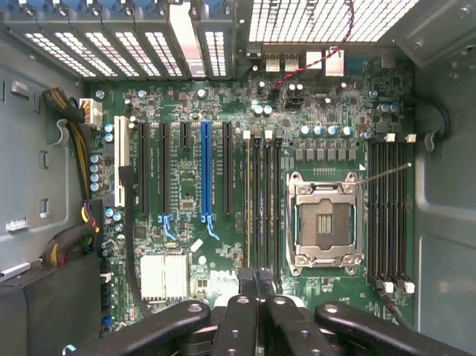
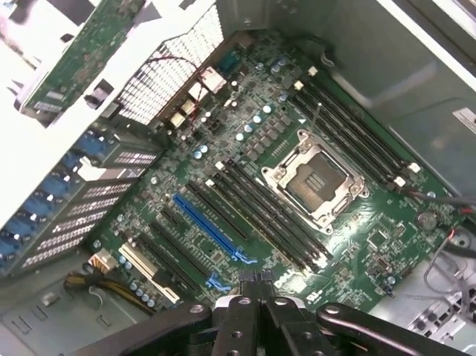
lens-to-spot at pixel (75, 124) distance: 17.8 cm
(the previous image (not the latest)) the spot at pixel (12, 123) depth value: 19.8 cm
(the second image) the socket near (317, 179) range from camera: 31.7 cm
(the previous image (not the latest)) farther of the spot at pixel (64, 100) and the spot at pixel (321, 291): the spot at pixel (321, 291)
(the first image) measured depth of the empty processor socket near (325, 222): 29.0 cm
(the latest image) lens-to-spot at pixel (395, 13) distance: 16.7 cm
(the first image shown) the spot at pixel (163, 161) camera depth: 28.7 cm
